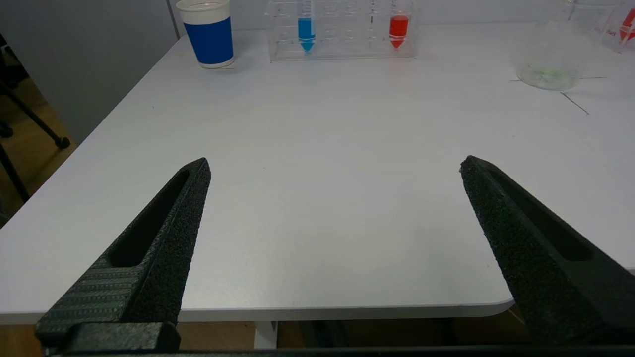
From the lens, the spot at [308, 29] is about 21 inches away.
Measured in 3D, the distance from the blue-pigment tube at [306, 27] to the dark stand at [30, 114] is 80 inches.
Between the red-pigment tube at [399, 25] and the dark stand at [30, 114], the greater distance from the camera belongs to the dark stand.
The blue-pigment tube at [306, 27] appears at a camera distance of 21 inches.
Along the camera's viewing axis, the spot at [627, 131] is 14 inches out.
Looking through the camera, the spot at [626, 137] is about 13 inches away.
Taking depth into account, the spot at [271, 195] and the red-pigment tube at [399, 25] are 14 inches apart.
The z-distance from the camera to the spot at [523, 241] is 3 inches.
